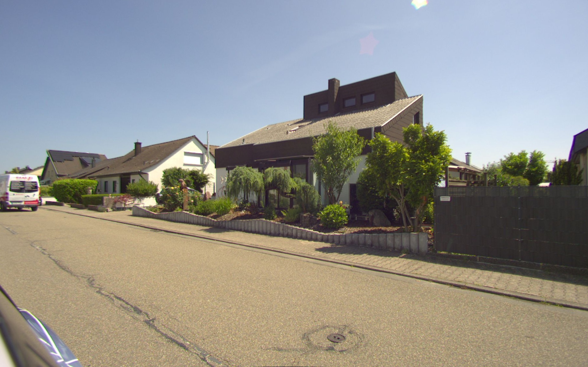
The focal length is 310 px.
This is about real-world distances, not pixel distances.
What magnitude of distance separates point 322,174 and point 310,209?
1.40m

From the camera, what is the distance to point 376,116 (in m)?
15.4

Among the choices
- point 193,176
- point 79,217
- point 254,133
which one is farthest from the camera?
point 193,176

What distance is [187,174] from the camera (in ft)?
85.1

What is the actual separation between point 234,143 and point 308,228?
43.6ft

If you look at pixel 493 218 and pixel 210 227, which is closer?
pixel 493 218

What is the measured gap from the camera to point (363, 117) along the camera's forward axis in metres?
16.0

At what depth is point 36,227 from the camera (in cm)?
1267

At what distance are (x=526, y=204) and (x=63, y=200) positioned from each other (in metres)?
37.7

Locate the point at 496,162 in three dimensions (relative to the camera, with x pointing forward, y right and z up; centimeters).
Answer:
(2242, 1523, 143)

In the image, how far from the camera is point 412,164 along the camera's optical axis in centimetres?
845

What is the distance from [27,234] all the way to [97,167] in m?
45.9

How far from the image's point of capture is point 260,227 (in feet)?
34.7

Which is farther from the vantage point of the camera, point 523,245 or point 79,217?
point 79,217

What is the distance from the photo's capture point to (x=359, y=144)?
36.3ft

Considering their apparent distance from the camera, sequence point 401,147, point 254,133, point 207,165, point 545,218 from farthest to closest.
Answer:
point 207,165, point 254,133, point 401,147, point 545,218

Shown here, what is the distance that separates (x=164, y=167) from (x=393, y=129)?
2261 centimetres

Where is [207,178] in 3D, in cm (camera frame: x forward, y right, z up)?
(2666, -712, 32)

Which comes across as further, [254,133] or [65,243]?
[254,133]

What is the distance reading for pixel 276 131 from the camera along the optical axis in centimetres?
2132

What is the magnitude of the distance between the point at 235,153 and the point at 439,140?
1449 cm

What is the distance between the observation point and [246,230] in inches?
436

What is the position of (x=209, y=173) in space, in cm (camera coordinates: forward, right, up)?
(3278, -854, 93)
